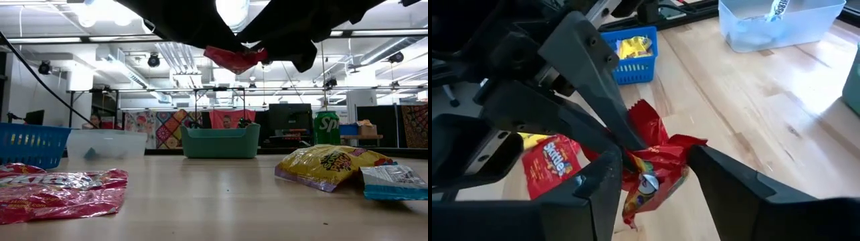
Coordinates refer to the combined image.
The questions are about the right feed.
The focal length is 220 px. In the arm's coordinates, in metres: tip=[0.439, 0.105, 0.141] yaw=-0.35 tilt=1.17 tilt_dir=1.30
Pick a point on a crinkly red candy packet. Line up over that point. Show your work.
Crinkly red candy packet: at (656, 165)
Spot straight below the gripper: (666, 156)
Offset right in the image: about -0.006 m
Offset up in the image: about -0.005 m
Image right, in the arm's axes = (cos(yaw), sin(yaw)) = (cos(-0.35), sin(-0.35)) = (0.939, -0.343)
Image up, in the arm's axes = (-sin(yaw), cos(yaw)) = (0.343, 0.939)
Move = offset right * image right + offset up * image up = -0.006 * (0.939, -0.343) + (-0.005) * (0.343, 0.939) = (-0.007, -0.003) m
Goal = tip + move = (0.439, 0.105) + (-0.007, -0.003) = (0.432, 0.102) m
Length of the move = sqrt((-0.007)^2 + (-0.003)^2) = 0.008 m
Lined up already (within 0.02 m)? 0.008 < 0.02, so yes
